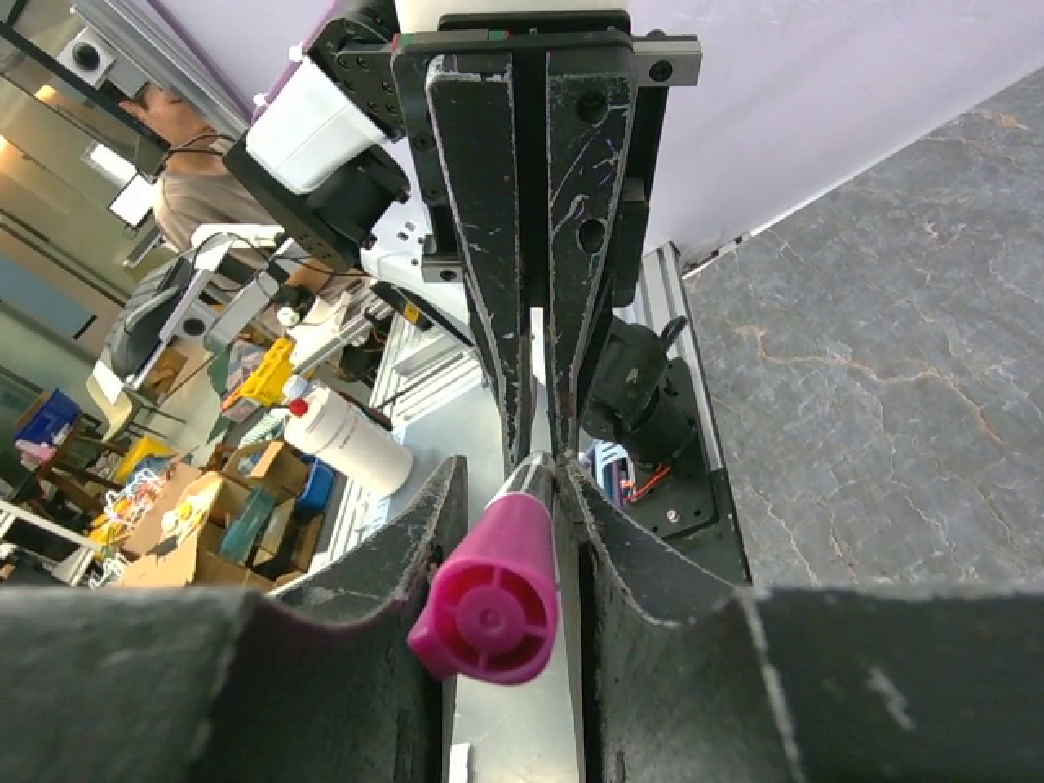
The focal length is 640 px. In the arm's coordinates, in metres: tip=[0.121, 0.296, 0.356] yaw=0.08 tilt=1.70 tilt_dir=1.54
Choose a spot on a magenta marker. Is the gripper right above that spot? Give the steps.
Magenta marker: at (486, 623)
Spot straight below the gripper: below the picture
Offset right in the picture ≈ 0.027 m
Offset up in the picture ≈ -0.064 m, ignoring height (the point only appears above the landing spot because of the viewpoint)
Picture right, in the arm's axes = (cos(yaw), sin(yaw)) = (cos(0.08), sin(0.08)) = (0.997, 0.080)
Picture up, in the arm's axes = (-sin(yaw), cos(yaw)) = (-0.080, 0.997)
Move = offset right * picture right + offset up * picture up = 0.027 * (0.997, 0.080) + (-0.064) * (-0.080, 0.997) = (0.032, -0.062) m
Goal = tip + move = (0.121, 0.296) + (0.032, -0.062) = (0.153, 0.234) m
Length of the move = sqrt(0.032^2 + (-0.062)^2) = 0.070 m
Lined up (within 0.02 m)? 0.070 >= 0.02, so no
